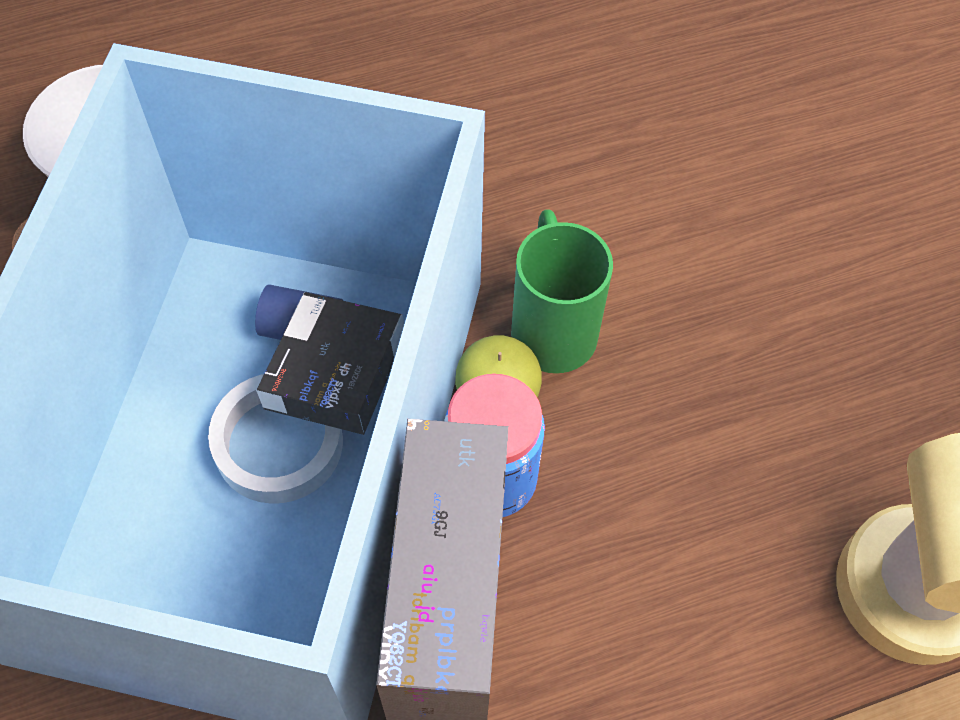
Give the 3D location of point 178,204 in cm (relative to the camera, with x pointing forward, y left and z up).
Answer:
(95.0, 24.3, 12.5)

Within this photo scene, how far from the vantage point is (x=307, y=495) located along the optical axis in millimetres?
886

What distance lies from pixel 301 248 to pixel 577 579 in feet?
1.15

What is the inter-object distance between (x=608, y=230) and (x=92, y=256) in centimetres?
42.4

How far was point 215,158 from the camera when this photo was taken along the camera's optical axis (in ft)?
2.89

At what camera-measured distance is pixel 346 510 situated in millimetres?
881

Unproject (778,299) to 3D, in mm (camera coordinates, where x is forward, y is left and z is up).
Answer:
(975, -247, 50)

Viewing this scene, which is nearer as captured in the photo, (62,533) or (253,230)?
(62,533)

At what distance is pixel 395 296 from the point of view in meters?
0.97

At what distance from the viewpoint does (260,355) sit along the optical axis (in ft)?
3.09

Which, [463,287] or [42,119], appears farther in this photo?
[42,119]

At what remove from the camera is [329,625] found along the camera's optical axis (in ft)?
2.04

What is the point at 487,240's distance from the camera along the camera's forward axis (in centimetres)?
99.9

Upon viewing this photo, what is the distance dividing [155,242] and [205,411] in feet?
0.45

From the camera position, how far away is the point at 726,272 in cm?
98.7

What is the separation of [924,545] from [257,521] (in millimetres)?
464

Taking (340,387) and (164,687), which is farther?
(340,387)

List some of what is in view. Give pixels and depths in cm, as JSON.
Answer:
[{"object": "mug", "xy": [560, 276], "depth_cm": 93.8}, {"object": "box", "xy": [444, 573], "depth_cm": 63.7}]
